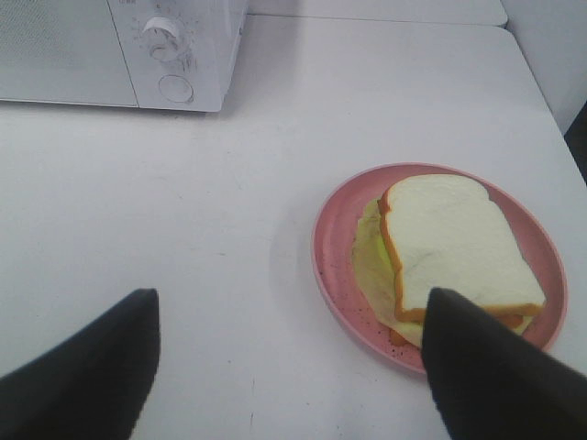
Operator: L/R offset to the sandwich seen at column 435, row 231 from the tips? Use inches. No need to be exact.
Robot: right 5
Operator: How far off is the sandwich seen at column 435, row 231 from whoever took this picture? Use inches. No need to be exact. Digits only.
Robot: 15
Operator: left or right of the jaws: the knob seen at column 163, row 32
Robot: left
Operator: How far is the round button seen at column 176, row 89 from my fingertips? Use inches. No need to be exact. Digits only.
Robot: 17
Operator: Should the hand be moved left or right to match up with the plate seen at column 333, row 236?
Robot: right
